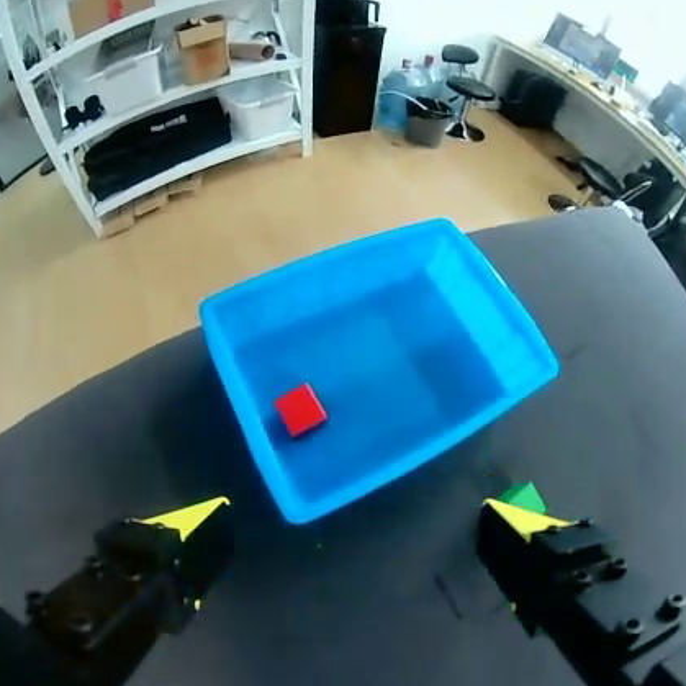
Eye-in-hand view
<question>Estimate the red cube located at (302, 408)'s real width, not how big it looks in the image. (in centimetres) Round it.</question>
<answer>3 cm</answer>
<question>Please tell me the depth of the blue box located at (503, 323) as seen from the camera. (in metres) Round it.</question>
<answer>0.27 m</answer>
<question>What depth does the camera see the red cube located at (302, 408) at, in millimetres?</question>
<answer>244 mm</answer>
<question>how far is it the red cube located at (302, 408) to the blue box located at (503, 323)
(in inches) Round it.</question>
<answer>7 in</answer>
